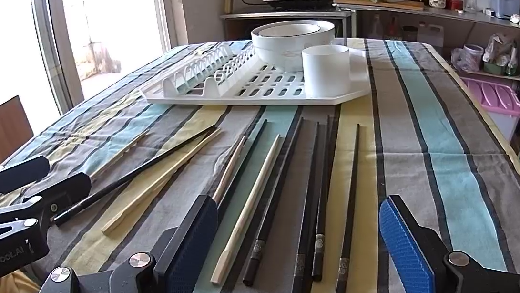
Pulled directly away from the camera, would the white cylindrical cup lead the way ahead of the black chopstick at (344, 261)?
yes
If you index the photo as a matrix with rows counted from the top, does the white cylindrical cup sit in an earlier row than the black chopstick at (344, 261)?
yes
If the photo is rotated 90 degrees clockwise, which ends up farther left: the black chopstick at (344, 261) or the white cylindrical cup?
the black chopstick
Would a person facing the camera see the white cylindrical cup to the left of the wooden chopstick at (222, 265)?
yes
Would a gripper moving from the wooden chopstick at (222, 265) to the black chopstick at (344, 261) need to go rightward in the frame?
yes
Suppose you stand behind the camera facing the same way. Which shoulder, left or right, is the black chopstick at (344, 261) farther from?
left
